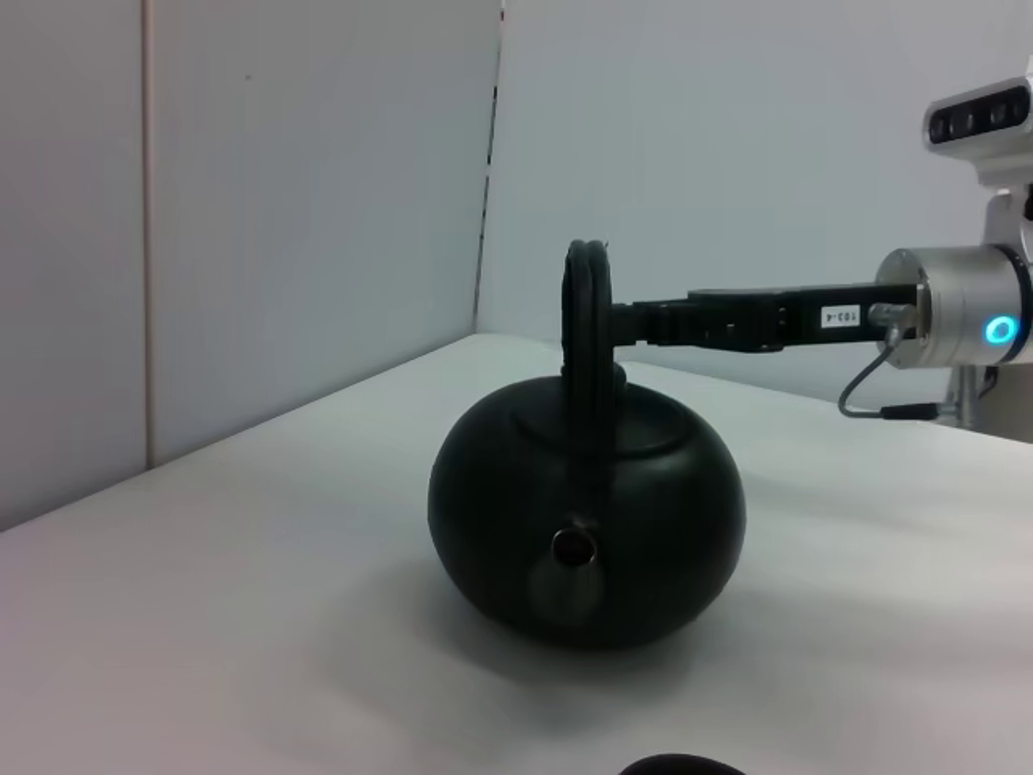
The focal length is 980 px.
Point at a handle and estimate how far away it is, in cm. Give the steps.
Pixel: (586, 278)
Endpoints: (584, 242), (591, 454)
Size in pixels = √((591 - 584)² + (454 - 242)²) = 212 px
Real size ≈ 8.2 cm
Depth = focal length · real size / size in pixels = 980 · 8.2 / 212 = 37.9 cm
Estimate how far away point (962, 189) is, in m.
0.707
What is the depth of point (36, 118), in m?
0.433
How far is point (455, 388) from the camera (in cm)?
72.2
